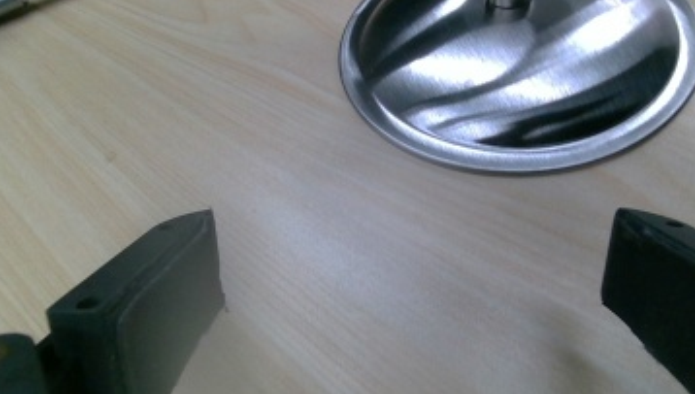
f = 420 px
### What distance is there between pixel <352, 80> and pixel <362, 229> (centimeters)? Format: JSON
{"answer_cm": 7.2}

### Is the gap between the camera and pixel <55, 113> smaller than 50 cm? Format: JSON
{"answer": true}

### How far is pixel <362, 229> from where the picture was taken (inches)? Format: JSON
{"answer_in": 5.8}

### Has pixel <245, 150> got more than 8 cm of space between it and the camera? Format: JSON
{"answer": true}

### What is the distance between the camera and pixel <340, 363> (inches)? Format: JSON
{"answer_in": 4.9}

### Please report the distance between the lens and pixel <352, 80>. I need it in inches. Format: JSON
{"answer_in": 7.2}

